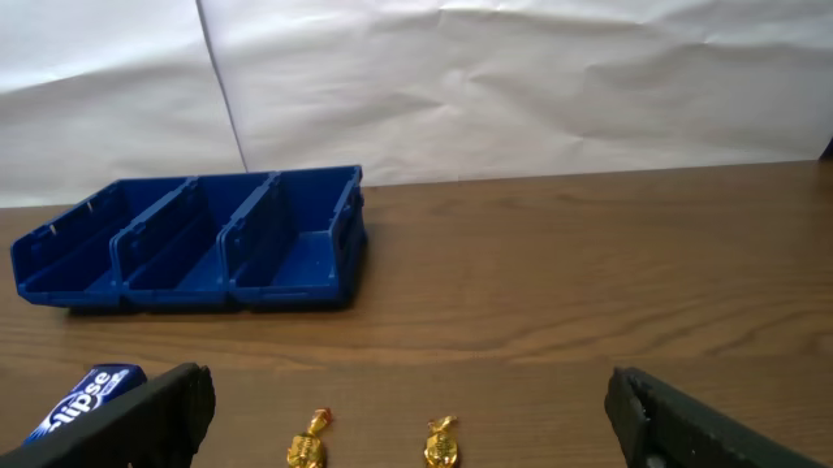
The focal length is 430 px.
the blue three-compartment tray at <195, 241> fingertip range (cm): 44
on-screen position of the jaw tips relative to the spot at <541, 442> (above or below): above
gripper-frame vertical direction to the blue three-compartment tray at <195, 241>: down
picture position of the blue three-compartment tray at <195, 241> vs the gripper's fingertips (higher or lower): higher
